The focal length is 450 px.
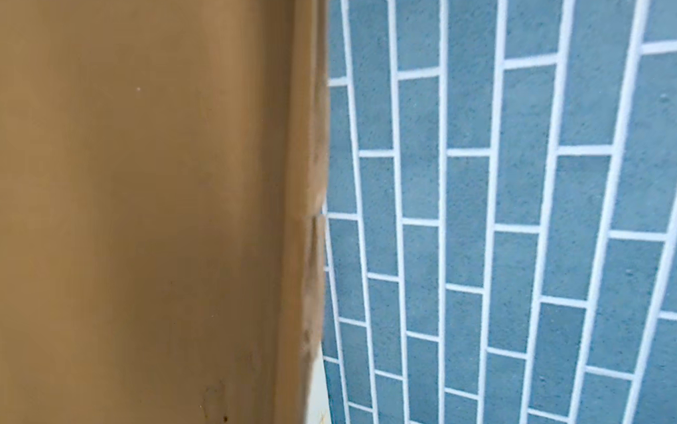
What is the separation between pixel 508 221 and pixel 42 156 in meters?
0.372

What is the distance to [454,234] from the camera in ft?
1.460

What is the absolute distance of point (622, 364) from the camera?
16.74 inches

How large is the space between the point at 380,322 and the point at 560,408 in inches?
7.45

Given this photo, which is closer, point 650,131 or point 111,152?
point 111,152

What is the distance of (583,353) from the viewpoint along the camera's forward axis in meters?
0.436

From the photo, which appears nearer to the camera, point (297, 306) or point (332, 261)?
point (297, 306)

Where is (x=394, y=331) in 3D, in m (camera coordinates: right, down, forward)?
(0.061, 0.129, 0.512)

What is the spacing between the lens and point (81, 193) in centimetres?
13.9

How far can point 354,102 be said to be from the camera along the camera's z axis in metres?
0.441

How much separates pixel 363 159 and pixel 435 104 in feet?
0.267

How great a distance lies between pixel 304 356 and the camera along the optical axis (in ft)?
0.278

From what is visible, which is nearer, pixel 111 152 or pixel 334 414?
pixel 111 152

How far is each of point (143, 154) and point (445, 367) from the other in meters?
0.446

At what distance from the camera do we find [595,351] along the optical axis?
0.430m

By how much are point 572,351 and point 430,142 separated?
22.2 centimetres

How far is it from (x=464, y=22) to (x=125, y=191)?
1.061 ft

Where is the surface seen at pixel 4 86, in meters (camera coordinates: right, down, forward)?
(-0.119, -0.042, 0.150)

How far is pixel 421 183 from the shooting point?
0.441 m

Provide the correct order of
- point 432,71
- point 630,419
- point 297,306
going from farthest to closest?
point 630,419, point 432,71, point 297,306

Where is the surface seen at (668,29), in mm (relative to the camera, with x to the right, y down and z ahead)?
(208, -107, 341)

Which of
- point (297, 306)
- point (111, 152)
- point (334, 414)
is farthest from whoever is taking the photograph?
point (334, 414)

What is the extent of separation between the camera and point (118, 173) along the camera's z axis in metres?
0.133
